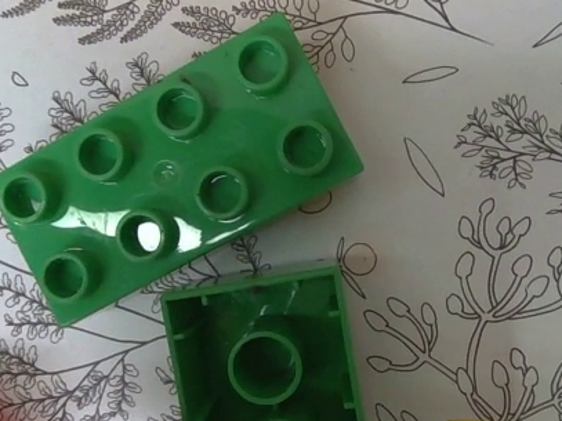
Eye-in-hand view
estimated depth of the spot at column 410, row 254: 11.2 centimetres.
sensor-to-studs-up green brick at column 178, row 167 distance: 9.5 centimetres.
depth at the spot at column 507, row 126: 11.0 centimetres.
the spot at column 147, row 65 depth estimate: 11.7 centimetres.
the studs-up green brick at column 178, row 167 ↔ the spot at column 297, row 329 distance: 3.9 centimetres.
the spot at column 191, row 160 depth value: 9.5 centimetres.
